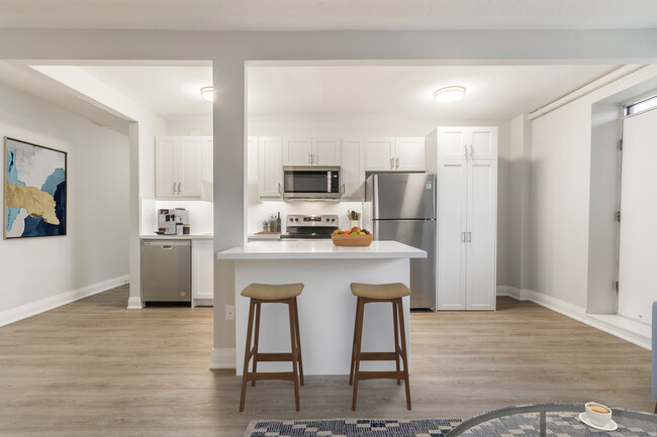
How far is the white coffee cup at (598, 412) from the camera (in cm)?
114.8
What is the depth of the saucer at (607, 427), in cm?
115.3
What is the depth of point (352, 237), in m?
2.586
